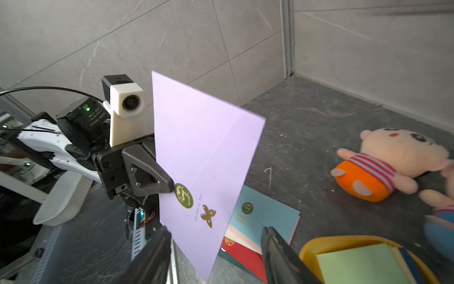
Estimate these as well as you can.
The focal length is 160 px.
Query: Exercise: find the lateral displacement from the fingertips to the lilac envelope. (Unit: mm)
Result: About 10 mm left.
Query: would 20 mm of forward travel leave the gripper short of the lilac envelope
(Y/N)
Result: Y
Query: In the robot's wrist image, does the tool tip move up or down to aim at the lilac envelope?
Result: The gripper should go up.
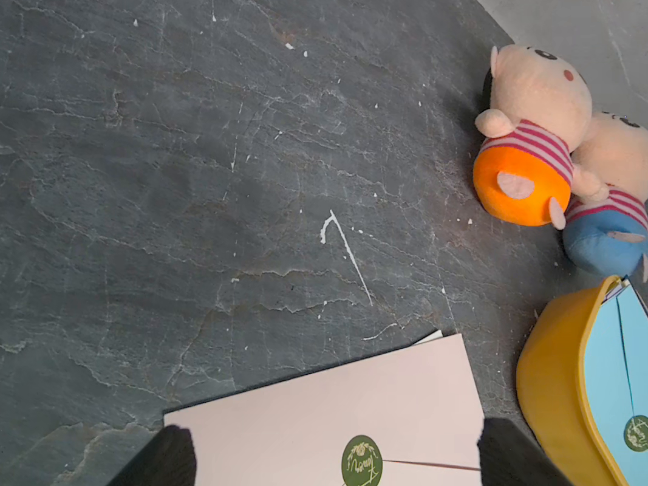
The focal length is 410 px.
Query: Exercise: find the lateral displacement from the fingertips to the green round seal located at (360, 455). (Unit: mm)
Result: About 15 mm right.
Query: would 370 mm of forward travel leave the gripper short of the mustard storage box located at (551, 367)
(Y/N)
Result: N
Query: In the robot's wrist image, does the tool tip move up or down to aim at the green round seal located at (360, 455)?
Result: The gripper should go down.
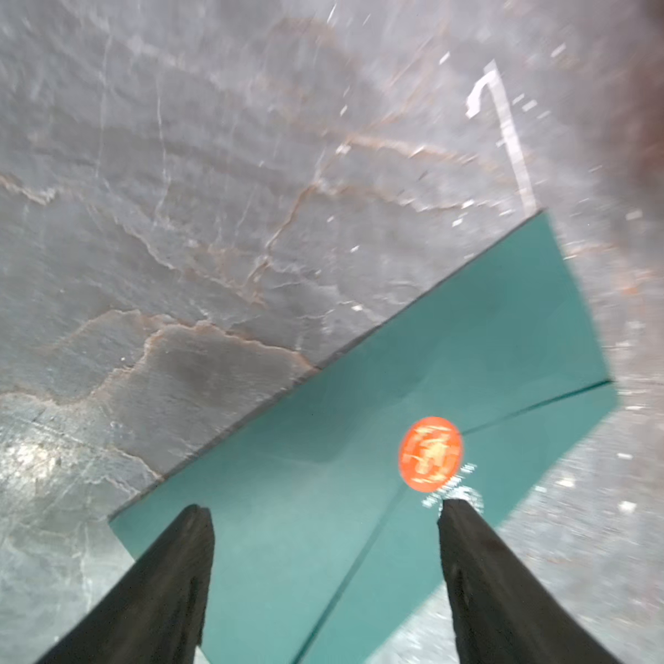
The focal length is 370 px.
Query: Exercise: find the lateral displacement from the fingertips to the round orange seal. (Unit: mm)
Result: About 47 mm right.
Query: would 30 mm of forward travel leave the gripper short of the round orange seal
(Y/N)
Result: Y
